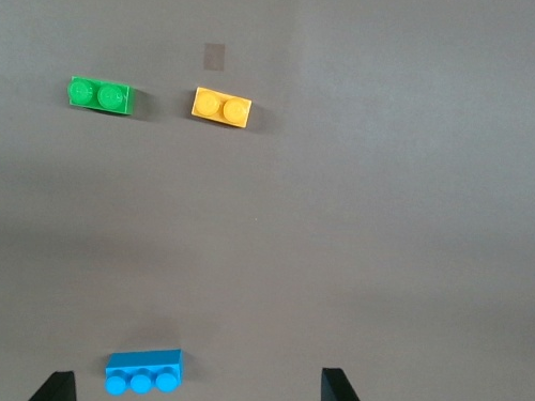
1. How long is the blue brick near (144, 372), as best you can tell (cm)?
It's 9.8 centimetres long.
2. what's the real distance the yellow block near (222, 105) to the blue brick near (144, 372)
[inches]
approx 13.4 inches
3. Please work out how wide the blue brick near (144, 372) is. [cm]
My estimate is 5.5 centimetres.
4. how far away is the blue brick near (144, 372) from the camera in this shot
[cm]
The blue brick near (144, 372) sits about 52.3 centimetres away.
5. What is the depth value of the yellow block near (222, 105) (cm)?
Around 45.6 centimetres.
